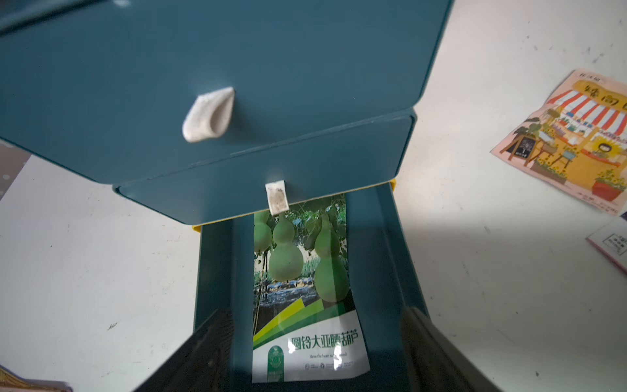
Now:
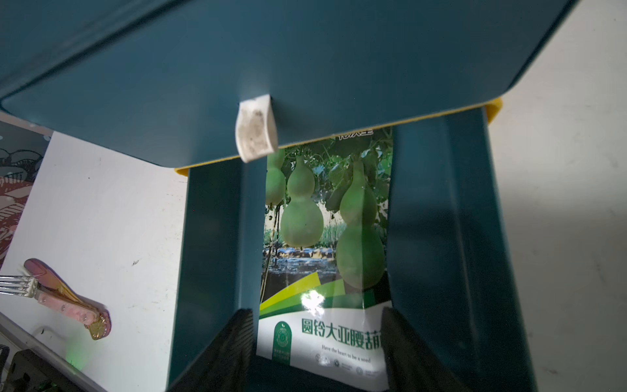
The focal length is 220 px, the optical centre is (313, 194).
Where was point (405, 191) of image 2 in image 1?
[356, 232]
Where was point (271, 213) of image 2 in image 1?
[260, 257]
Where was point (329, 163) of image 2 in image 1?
[304, 216]
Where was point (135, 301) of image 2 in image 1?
[111, 367]
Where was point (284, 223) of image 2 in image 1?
[272, 264]
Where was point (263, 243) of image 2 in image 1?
[254, 284]
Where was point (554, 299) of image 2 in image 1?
[448, 290]
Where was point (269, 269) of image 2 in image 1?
[261, 303]
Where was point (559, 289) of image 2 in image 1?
[449, 283]
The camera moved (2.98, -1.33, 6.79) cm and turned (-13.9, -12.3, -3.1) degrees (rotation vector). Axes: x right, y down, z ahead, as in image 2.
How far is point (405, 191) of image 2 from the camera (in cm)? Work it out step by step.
Same point in image 1: (356, 232)
Lens distortion: small
Corrected for the turn = (356, 232) rotated by (13.9, 12.3, 3.1) degrees = (406, 183)
Shift in y = 183 - 191 = -8 px, too small to triangulate
Depth by eye ≈ 16.6 cm
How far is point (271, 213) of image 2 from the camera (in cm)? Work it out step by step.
Same point in image 1: (260, 257)
Lens distortion: small
Corrected for the turn = (260, 257) rotated by (13.9, 12.3, 3.1) degrees = (308, 199)
Shift in x = 308 - 271 = 37 px
Pixels from centre = 308 - 313 = -5 px
Depth = (focal length * move right - pixels from centre * move ahead) / shift = (220 * 2.98 - (-5) * 6.79) / 37 = (655.6 - (-33.95)) / 37 = 689.55 / 37 = 18.6 cm
